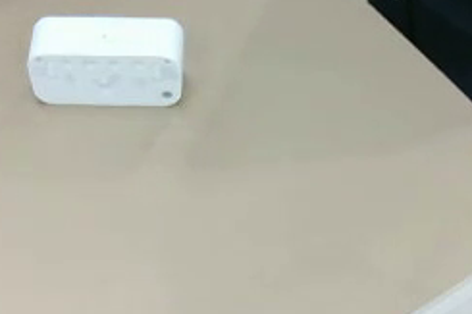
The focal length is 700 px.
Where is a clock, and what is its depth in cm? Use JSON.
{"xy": [108, 60], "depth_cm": 57.9}
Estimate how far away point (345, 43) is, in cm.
71.6
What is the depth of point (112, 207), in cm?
56.8
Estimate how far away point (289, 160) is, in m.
0.62
